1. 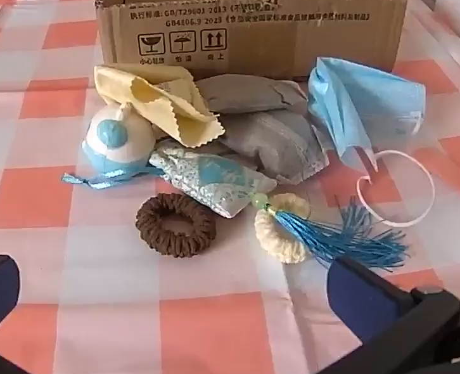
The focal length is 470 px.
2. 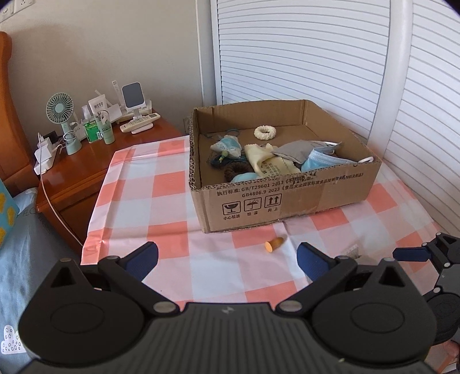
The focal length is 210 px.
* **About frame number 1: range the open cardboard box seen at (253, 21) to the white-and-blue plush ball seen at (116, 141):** 14.9 cm.
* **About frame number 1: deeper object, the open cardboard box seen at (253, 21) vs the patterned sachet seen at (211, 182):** The open cardboard box.
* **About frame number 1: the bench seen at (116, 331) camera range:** 23.7 cm.
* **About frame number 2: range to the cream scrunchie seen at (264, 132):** 42.3 cm.
